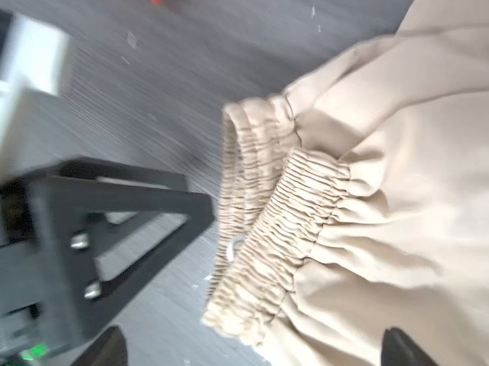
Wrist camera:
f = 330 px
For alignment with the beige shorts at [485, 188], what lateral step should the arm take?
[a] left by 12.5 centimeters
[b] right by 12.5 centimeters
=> [b] right by 12.5 centimeters
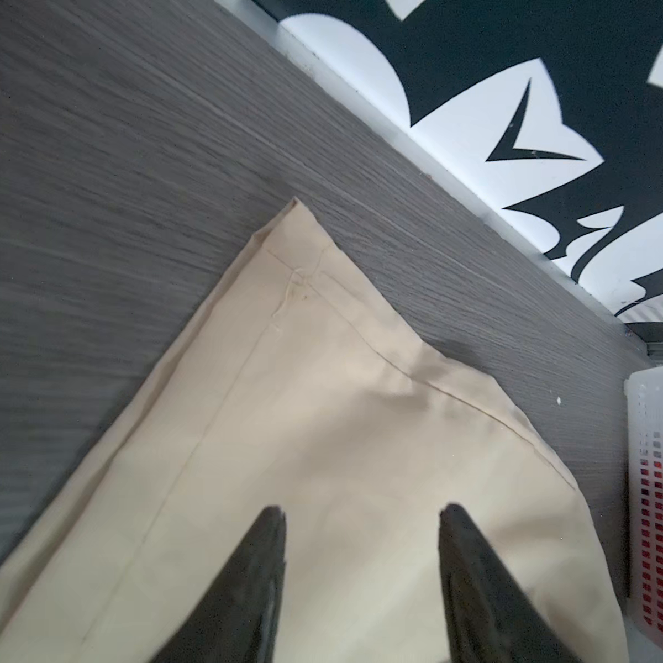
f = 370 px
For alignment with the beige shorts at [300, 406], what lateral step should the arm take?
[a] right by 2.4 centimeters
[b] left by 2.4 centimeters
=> [b] left by 2.4 centimeters
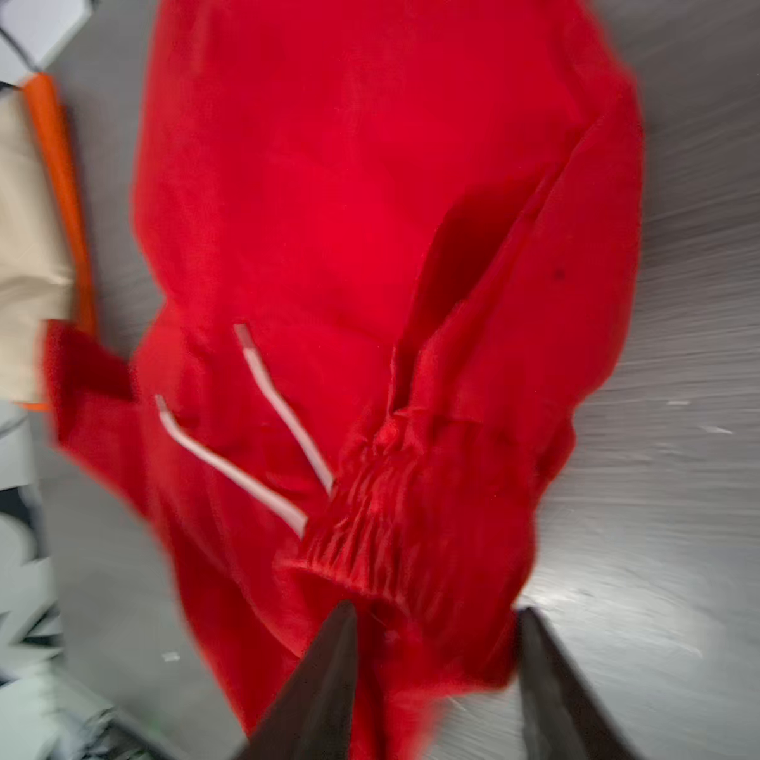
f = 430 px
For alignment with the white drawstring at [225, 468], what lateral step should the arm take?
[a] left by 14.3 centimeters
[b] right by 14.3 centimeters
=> [a] left by 14.3 centimeters
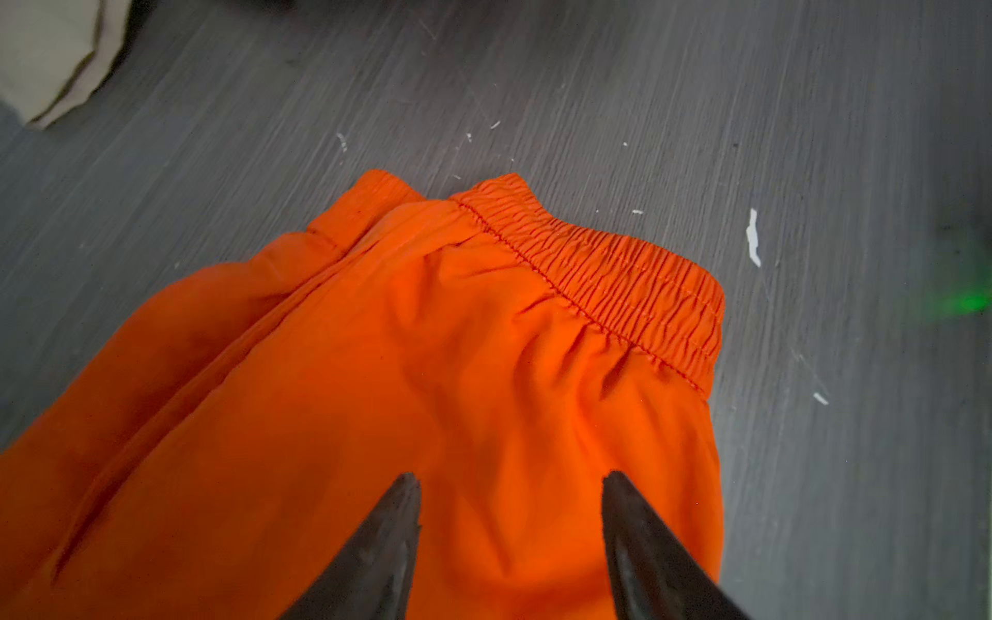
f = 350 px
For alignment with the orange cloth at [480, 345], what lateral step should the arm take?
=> left by 1.0 centimeters
